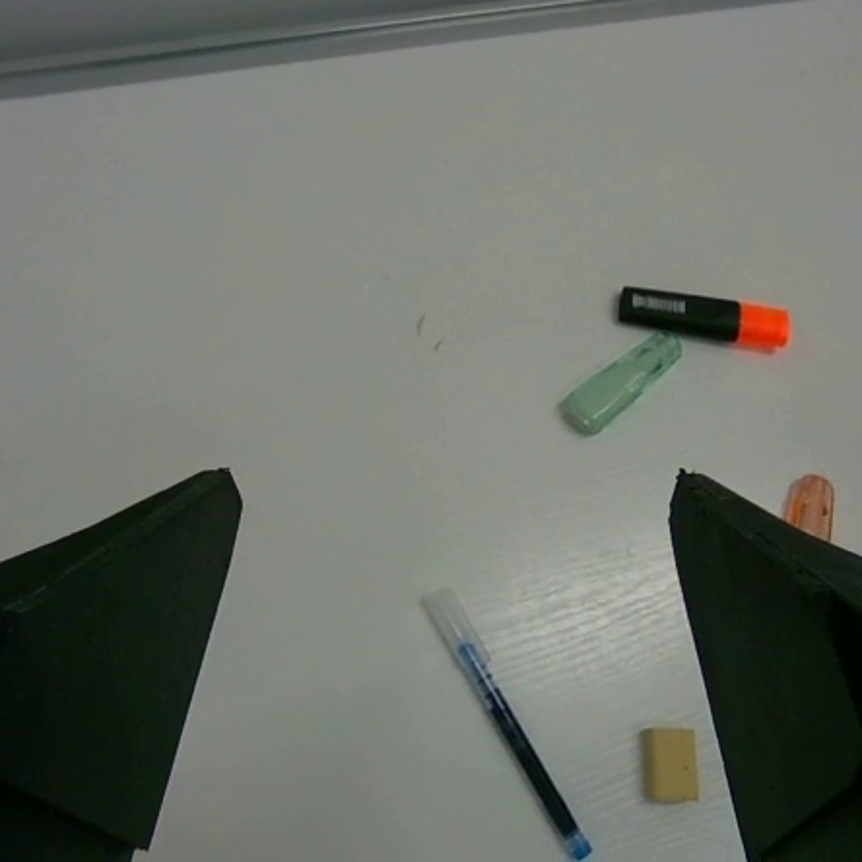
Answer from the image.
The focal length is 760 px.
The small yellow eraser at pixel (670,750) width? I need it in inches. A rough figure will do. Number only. 1
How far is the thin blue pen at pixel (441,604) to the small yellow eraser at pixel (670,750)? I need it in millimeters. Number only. 133
